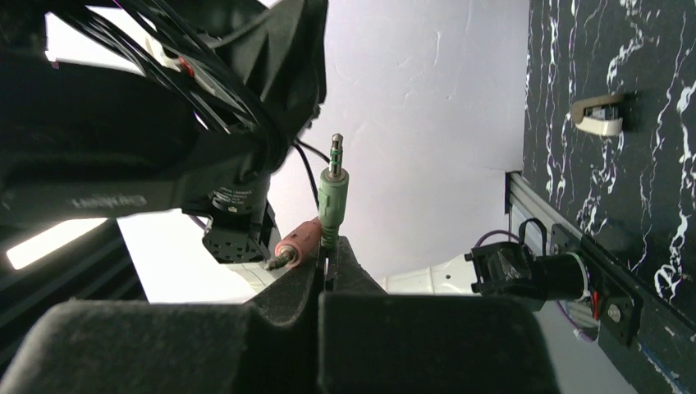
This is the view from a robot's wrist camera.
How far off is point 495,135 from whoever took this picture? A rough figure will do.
about 73 cm
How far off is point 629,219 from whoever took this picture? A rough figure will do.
about 38 cm
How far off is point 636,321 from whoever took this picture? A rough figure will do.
about 38 cm
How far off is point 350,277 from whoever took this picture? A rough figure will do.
about 10 cm
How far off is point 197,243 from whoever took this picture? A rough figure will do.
about 88 cm
